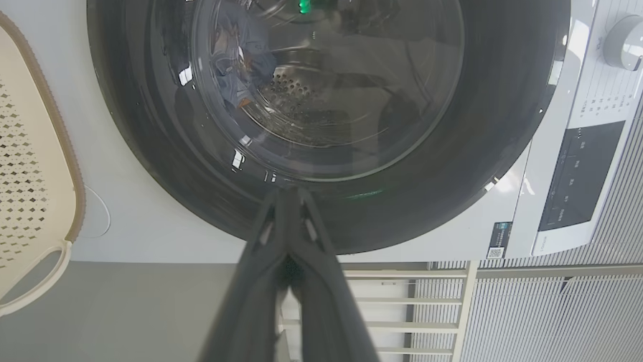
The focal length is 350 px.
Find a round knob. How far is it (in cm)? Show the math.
Pixel: (634, 40)
Endpoints: (627, 70), (639, 16)
Apparent size = sqrt((639 - 627)^2 + (70 - 16)^2) = 55 px
Physical size: about 5.6 cm
Depth = focal length * physical size / apparent size = 350 * 5.6 / 55 = 35.6 cm
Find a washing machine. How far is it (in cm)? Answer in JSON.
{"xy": [328, 39], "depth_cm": 38.1}
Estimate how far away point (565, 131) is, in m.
0.393
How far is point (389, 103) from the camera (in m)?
0.390
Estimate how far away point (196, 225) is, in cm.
47.8
